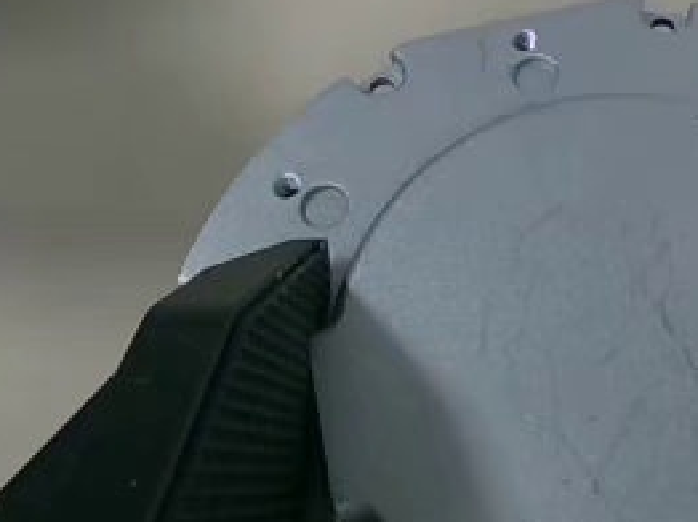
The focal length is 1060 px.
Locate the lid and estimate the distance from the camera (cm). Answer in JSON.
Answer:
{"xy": [638, 395], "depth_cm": 8.8}

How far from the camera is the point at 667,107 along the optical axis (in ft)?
0.32

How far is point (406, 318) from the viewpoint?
9.4cm

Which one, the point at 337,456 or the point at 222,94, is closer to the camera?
the point at 337,456

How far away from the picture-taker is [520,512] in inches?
3.37

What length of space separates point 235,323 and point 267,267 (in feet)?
0.04

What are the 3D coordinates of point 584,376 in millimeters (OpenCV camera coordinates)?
(20, 10, 89)

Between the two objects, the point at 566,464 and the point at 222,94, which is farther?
the point at 222,94

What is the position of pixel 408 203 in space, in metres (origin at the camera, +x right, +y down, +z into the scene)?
(0.006, -0.005, 0.099)

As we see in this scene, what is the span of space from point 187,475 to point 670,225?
0.05m

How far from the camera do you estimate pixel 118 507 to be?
0.06 m

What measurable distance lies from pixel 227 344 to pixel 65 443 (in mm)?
13

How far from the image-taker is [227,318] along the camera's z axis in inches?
3.10

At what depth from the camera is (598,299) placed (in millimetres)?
92

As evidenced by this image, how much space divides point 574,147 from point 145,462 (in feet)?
0.17

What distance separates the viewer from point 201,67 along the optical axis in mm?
162

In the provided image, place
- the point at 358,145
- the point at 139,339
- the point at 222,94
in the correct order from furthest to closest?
the point at 222,94 → the point at 358,145 → the point at 139,339

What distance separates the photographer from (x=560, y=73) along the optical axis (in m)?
0.10
